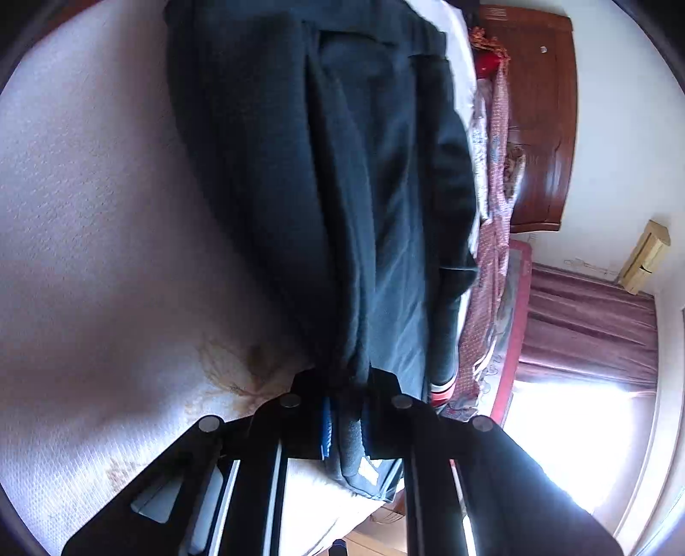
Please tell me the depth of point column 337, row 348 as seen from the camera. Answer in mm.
approximately 98 mm
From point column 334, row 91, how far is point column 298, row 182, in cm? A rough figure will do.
approximately 4 cm
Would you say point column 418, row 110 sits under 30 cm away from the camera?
yes
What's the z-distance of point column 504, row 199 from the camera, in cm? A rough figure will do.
approximately 101 cm
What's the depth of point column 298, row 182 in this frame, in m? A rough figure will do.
approximately 0.07 m
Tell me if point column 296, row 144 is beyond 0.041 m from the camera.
yes
